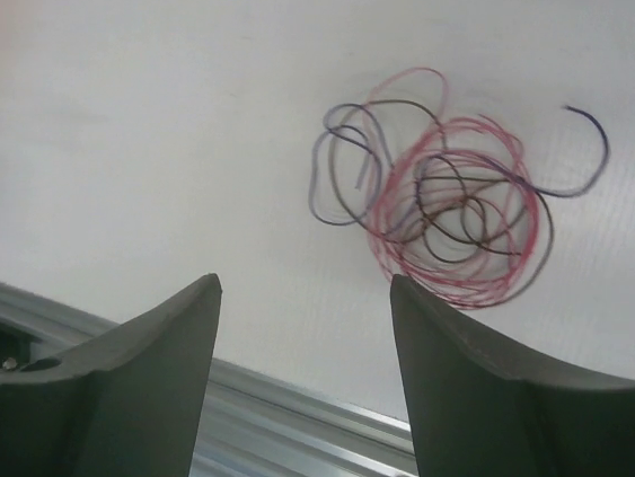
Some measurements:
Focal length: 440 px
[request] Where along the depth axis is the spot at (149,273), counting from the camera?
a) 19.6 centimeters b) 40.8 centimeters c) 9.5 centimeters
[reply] b
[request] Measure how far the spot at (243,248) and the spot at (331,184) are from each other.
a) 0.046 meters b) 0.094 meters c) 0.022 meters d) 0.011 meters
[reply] b
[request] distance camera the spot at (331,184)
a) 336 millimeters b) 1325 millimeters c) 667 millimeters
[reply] a
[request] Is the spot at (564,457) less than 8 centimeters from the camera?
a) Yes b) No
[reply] a
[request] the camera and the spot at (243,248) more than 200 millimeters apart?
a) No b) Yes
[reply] b
